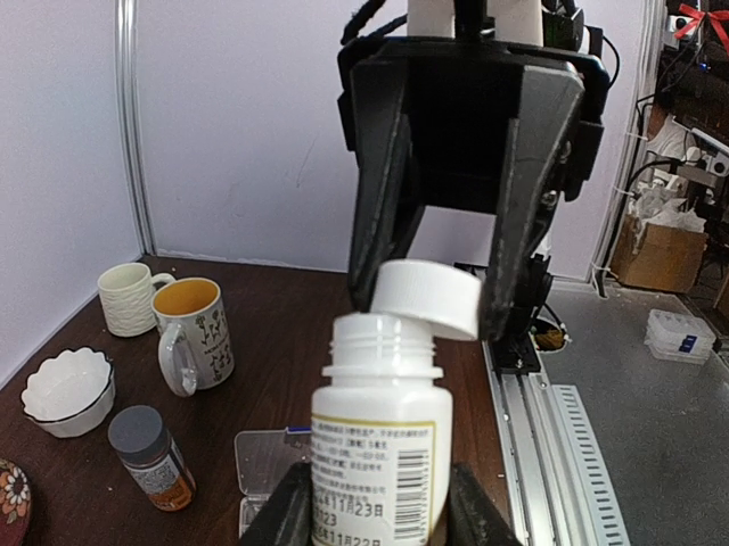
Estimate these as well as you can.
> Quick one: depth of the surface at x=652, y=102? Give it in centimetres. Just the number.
53.1
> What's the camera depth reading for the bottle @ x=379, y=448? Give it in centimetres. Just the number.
7.1
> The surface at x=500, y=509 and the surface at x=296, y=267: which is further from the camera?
surface at x=296, y=267
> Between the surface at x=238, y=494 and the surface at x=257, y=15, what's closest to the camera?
surface at x=238, y=494
